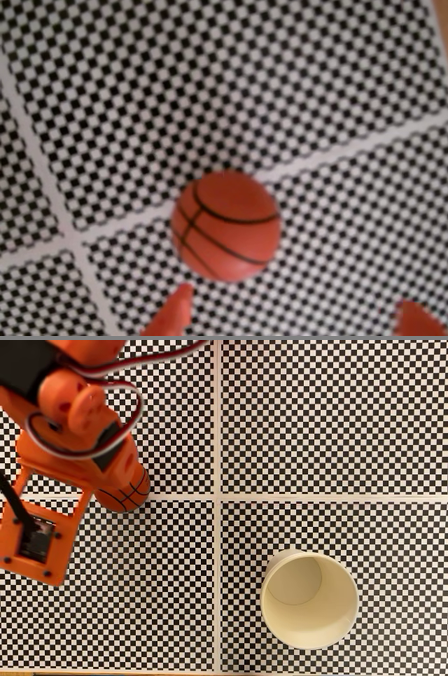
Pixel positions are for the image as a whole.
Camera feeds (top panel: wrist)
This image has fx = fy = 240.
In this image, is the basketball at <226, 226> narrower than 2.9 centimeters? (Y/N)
N
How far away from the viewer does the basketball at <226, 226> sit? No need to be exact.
4 inches
